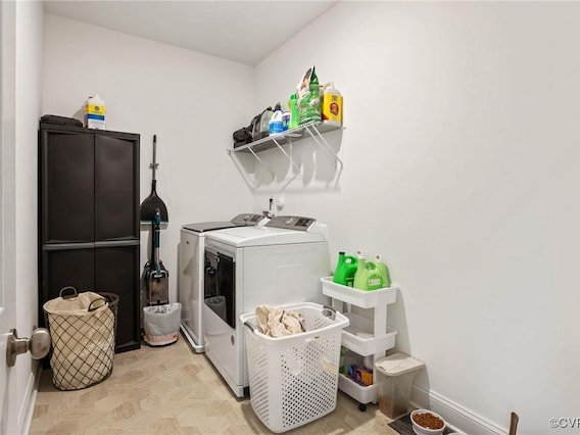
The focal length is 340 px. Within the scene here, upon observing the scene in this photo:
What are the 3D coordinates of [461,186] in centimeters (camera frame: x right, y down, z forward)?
(84, -15, 167)

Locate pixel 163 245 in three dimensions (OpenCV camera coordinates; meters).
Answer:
(-1.17, 0.26, 3.11)

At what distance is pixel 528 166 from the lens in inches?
56.1

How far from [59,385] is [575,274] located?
2.67 m

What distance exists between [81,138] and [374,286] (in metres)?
2.20

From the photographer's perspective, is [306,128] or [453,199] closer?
[453,199]

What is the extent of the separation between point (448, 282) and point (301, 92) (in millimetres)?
1521

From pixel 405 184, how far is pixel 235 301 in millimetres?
1198

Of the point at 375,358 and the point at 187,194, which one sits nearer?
the point at 375,358

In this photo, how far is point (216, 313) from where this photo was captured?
7.49ft

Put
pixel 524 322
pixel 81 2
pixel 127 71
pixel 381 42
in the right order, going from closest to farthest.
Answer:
pixel 524 322 < pixel 381 42 < pixel 81 2 < pixel 127 71

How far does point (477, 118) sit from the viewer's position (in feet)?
5.25

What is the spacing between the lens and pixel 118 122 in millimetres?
2898

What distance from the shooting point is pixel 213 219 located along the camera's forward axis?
337cm

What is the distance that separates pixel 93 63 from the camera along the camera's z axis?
278 cm

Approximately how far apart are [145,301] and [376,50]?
8.79 ft

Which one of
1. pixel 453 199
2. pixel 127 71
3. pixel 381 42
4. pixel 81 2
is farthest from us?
pixel 127 71

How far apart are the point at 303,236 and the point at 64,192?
65.7 inches

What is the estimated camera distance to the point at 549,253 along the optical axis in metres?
1.36

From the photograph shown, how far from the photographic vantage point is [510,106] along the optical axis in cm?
148

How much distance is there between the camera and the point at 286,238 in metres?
2.14

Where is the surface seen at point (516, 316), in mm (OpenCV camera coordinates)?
(971, 423, 1468)

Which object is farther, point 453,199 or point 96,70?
point 96,70
